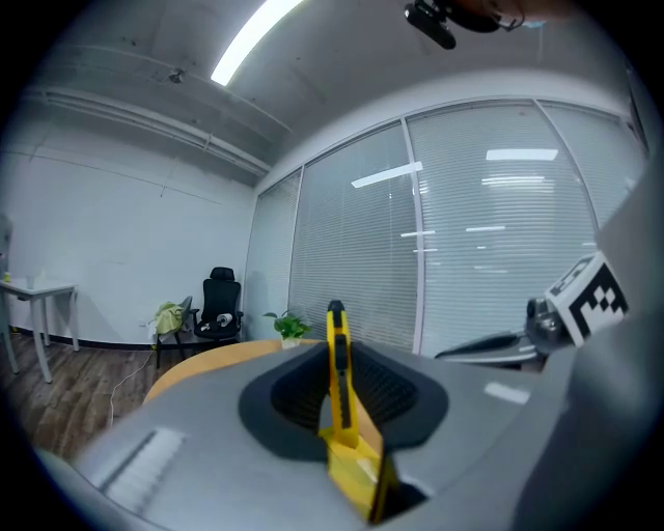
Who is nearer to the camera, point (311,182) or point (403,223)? Point (403,223) is closest.
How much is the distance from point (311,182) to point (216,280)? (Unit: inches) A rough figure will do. 71 inches
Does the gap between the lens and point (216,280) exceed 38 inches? Yes
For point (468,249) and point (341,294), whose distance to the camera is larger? Point (341,294), I'd say.
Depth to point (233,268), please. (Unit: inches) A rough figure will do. It's about 82 inches away.
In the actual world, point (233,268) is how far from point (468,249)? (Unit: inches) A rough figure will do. Around 102 inches.
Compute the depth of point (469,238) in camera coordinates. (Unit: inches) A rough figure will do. Close to 25 inches.
